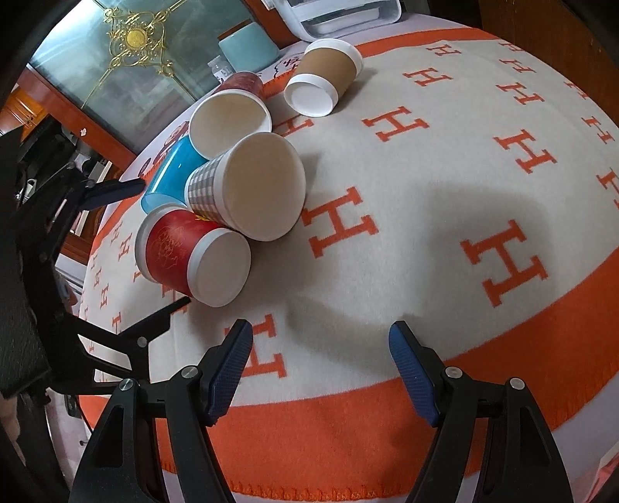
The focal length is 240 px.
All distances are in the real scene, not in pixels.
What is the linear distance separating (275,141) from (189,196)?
7.7 centimetres

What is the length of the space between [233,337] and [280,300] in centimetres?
6.7

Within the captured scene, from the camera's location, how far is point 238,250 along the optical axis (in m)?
0.154

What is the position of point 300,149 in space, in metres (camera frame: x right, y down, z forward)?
(-0.020, -0.115, 0.216)

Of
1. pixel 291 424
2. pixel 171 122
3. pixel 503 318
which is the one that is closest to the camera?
pixel 503 318

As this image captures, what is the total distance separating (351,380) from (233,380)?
70mm

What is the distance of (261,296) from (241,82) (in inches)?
9.67

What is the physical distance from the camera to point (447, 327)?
11.7 centimetres

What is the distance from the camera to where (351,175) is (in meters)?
0.179

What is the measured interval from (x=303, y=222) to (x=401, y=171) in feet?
0.281

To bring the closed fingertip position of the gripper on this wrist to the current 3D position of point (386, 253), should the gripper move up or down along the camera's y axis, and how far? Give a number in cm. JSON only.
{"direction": "up", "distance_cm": 4.4}

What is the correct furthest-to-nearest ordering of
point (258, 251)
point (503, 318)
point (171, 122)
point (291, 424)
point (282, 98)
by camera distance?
point (171, 122) → point (282, 98) → point (258, 251) → point (291, 424) → point (503, 318)

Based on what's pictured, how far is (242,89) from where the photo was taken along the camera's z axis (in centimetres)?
19.1

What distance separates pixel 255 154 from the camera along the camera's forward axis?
0.141 meters

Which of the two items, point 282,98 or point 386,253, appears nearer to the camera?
point 386,253

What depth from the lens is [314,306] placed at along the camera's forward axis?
0.153 meters

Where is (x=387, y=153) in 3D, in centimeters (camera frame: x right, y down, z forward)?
(5.5, -9.2, 17.5)

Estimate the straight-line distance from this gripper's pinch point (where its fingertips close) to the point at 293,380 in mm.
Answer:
43

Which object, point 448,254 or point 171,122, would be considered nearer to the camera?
point 448,254

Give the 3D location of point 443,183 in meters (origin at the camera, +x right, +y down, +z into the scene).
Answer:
(0.089, -0.058, 0.147)

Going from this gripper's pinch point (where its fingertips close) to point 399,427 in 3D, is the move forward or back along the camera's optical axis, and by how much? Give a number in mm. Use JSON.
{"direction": "back", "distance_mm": 23}

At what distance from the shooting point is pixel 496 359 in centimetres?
9.8

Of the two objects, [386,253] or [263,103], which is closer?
[386,253]

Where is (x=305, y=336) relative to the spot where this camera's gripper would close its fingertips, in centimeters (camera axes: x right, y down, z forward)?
(-1.0, 0.9, 1.8)

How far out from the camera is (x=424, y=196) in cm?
15.0

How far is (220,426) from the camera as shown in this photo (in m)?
0.144

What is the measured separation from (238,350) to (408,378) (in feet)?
0.249
